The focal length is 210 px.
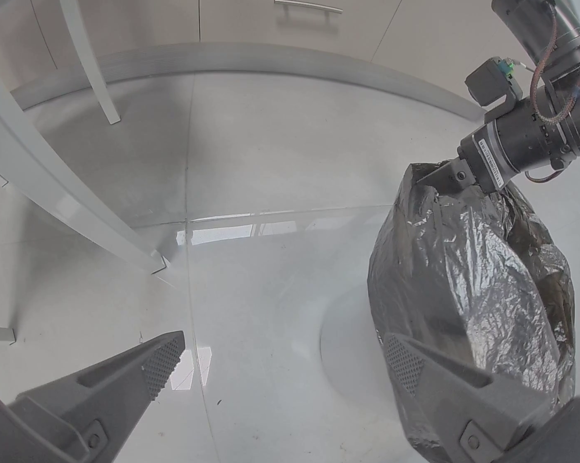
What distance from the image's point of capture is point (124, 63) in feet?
1.199

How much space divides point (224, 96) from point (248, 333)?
1.703 ft

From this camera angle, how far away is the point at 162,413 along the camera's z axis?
0.691 ft

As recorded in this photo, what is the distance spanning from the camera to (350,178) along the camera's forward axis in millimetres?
444

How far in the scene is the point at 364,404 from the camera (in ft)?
0.913

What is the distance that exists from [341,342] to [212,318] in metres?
0.201

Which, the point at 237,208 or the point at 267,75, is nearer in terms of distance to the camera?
the point at 237,208

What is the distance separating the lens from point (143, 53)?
1.166 ft

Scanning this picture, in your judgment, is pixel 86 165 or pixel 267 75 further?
pixel 267 75

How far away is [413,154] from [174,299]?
0.667 m

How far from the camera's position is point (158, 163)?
355 mm

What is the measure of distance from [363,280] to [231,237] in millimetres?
239

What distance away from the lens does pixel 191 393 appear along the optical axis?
9.24 inches

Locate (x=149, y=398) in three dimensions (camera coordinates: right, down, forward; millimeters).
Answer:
(-53, 64, 59)

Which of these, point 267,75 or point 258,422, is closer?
point 258,422

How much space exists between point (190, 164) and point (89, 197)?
26.1 cm

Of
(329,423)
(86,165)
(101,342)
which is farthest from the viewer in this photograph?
(86,165)

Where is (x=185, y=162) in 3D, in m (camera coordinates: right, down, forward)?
(-0.197, -0.131, 0.368)

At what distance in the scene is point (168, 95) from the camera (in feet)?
1.396

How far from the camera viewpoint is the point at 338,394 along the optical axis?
27.7 cm

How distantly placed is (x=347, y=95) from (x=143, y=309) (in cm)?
73.1

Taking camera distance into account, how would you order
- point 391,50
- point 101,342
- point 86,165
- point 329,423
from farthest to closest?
point 391,50 > point 86,165 > point 329,423 > point 101,342

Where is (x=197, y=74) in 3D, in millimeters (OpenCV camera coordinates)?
(-249, -433, 475)
